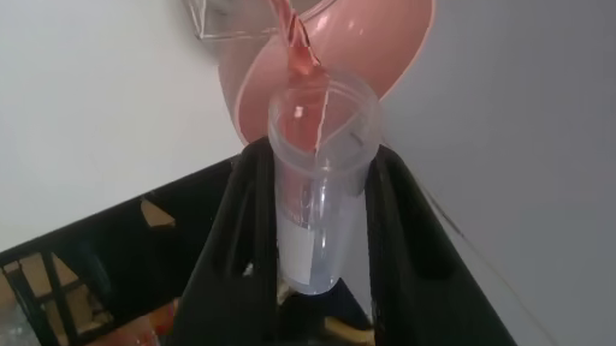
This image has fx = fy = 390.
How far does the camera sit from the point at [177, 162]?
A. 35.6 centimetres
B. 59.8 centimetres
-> A.
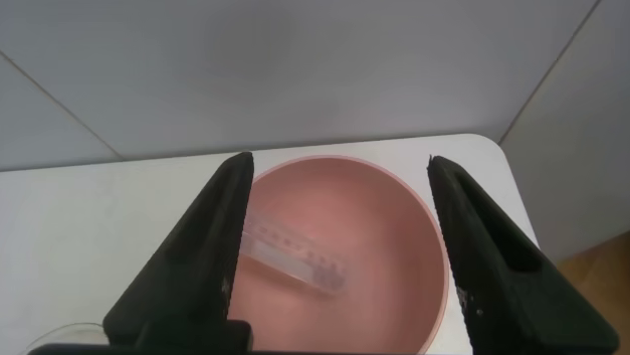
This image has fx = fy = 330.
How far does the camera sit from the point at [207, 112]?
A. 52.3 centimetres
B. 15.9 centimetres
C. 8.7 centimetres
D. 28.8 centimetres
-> D.
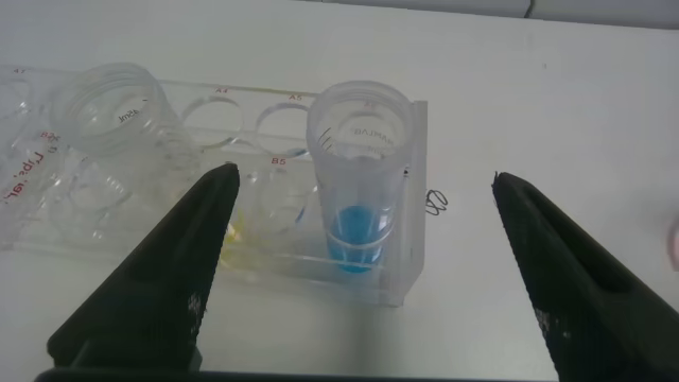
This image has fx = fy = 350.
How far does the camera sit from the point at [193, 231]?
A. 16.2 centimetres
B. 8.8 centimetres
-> B.
